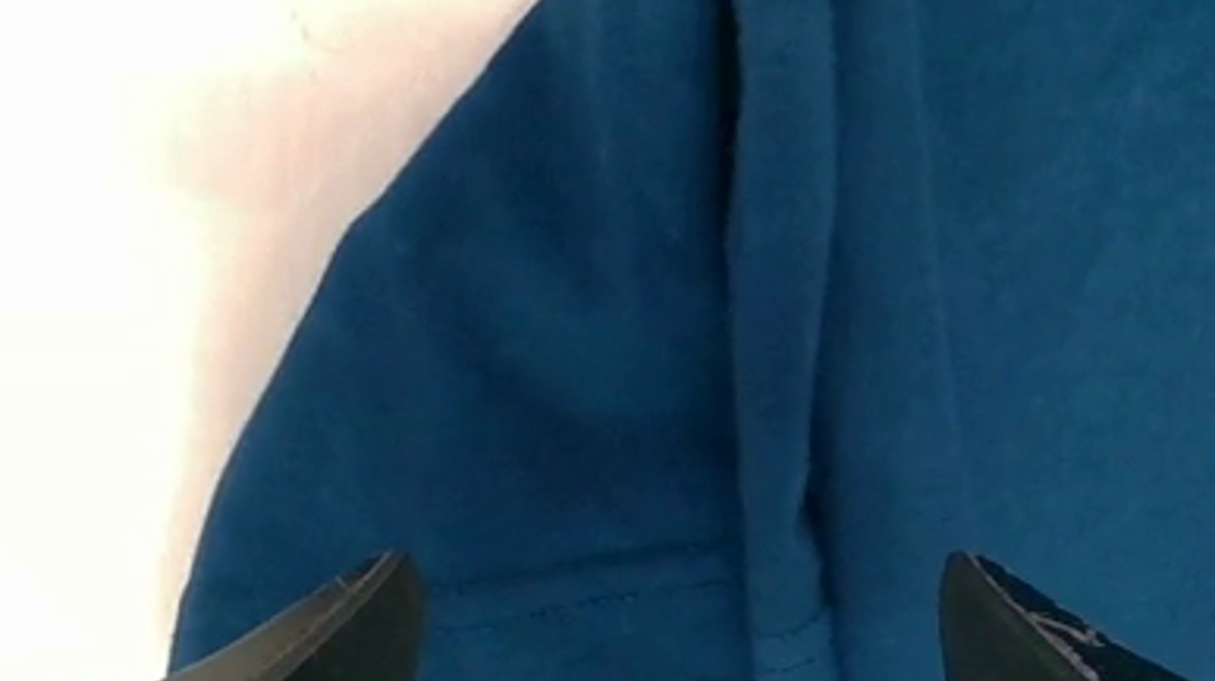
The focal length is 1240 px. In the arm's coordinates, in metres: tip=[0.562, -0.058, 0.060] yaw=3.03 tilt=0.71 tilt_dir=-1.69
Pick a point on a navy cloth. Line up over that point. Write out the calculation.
Navy cloth: pixel (1109, 105)
Where the gripper would land: (679, 514)
Offset right in the image ≈ 0.062 m
Offset up in the image ≈ 0.059 m
Image right, in the arm's axes = (cos(yaw), sin(yaw)) = (cos(3.03), sin(3.03)) = (-0.994, 0.111)
Image up, in the arm's axes = (-sin(yaw), cos(yaw)) = (-0.111, -0.994)
Move = offset right × image right + offset up × image up = 0.062 × (-0.994, 0.111) + 0.059 × (-0.111, -0.994) = (-0.068, -0.052) m
New position = tip + move = (0.562, -0.058) + (-0.068, -0.052) = (0.494, -0.110) m
Distance to move = √((-0.068)² + (-0.052)²) = 0.086 m
Lined up to begin with (within 0.02 m)? 0.086 ≥ 0.02, so no
